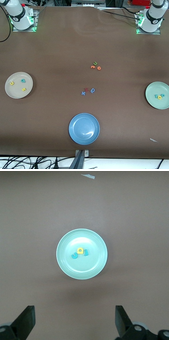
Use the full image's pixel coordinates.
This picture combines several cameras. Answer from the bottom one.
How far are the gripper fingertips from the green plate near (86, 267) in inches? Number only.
15.2
